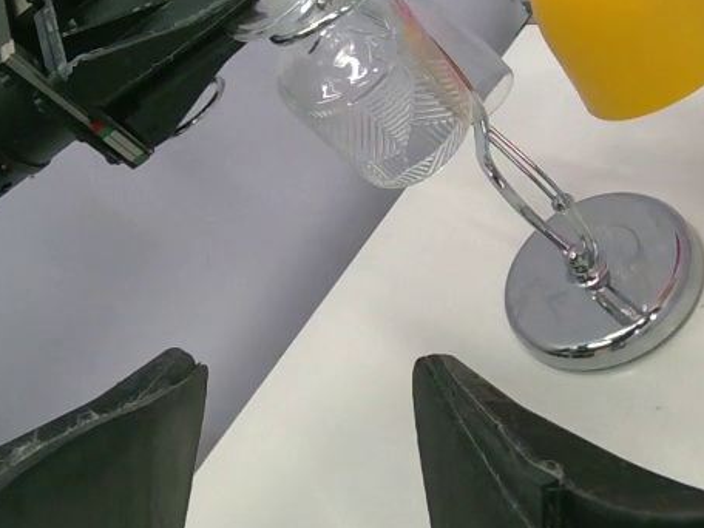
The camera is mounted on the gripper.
Prompt: How far off is the spot at pixel (x=663, y=320) from whoever took this picture?
Response: 457 mm

Prompt: In this image, is the spot at pixel (x=317, y=519) over 230 mm away from the camera? True or false?
Response: True

Prompt: How far is the spot at pixel (x=575, y=354) from me, looking through this camera?
Response: 492 mm

